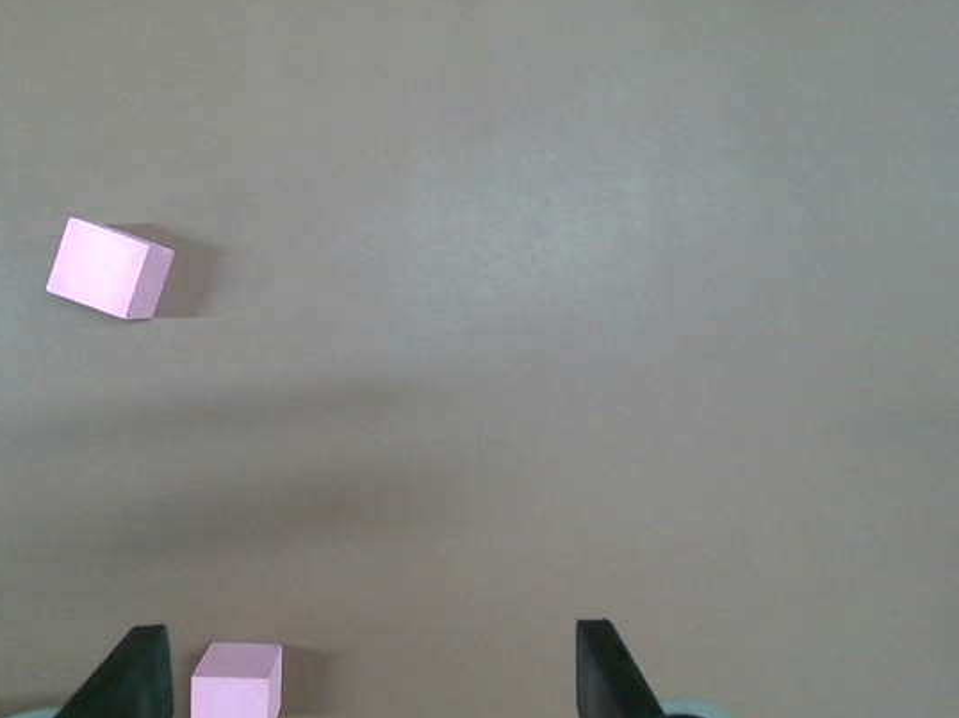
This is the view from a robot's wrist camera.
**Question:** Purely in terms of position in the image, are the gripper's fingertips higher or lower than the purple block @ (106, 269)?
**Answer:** Lower.

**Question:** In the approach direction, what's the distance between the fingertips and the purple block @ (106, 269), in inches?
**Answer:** 14.3 inches.

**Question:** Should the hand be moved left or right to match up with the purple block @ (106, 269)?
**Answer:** Left.

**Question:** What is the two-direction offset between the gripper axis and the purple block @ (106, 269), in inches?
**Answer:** Left: 8.6 inches, up: 4.0 inches.

